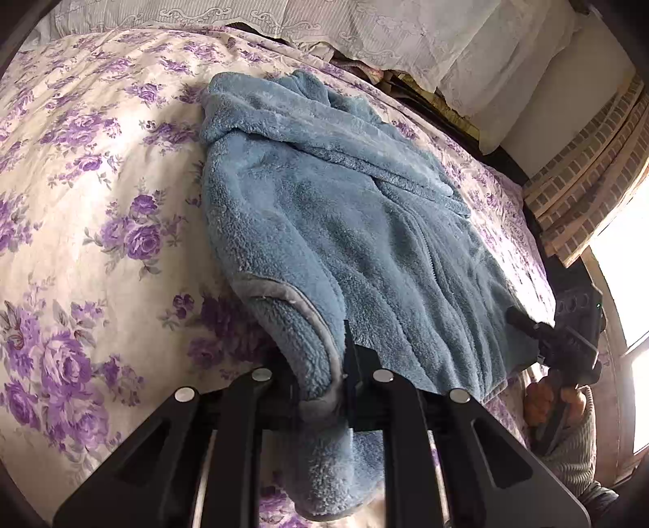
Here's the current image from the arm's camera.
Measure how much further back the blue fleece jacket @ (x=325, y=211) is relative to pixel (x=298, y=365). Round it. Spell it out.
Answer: Nine centimetres
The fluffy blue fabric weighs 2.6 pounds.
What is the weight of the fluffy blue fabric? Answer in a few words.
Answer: 2.6 pounds
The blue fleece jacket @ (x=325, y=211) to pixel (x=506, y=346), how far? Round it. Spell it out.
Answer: Twenty-one centimetres
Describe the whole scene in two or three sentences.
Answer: A fluffy blue piece of fabric with a grey trim lies on a bed covered in a white and purple floral spread, with black gripper jaws around its near end. On the right, a person's hand holds another black gripper device at the fabric's side. A bright window and a patterned curtain are at the right, and pale lacy fabric is at the top.
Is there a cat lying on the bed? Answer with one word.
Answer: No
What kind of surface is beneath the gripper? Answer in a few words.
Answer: A bed with a floral cover
